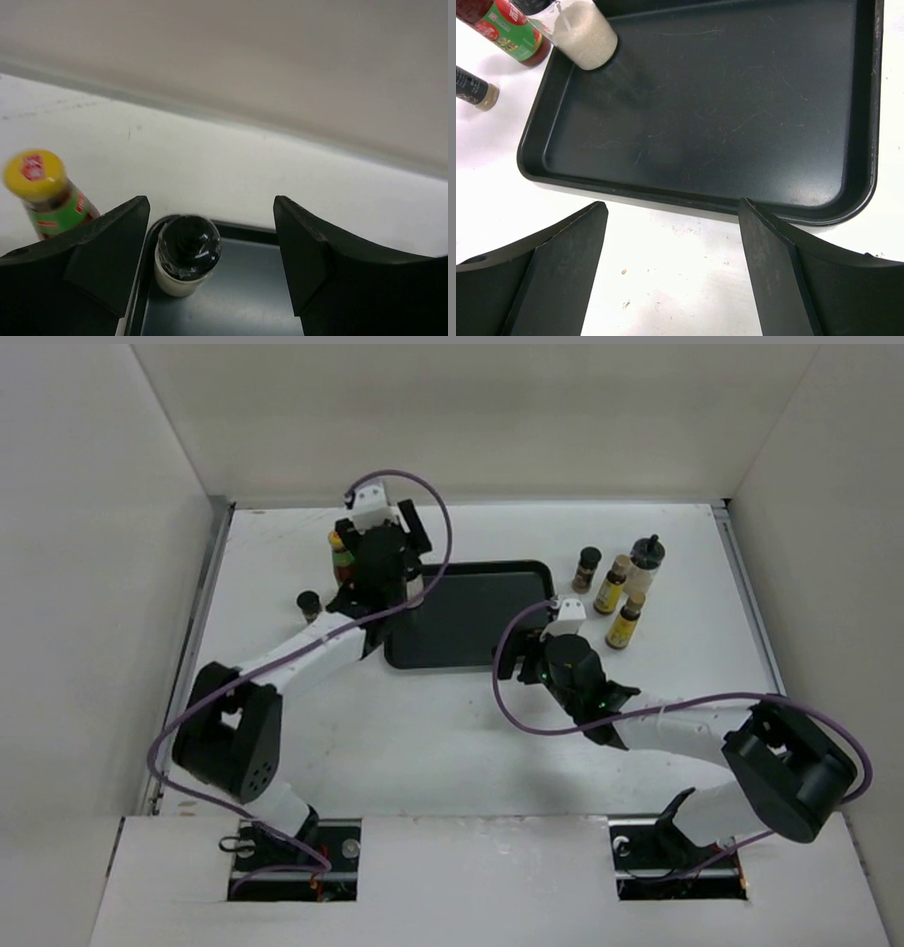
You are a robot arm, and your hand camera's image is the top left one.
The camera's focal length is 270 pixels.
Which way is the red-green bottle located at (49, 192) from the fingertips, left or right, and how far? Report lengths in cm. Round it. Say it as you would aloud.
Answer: ten centimetres left
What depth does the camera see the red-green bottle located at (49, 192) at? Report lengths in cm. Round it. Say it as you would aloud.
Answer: seventeen centimetres
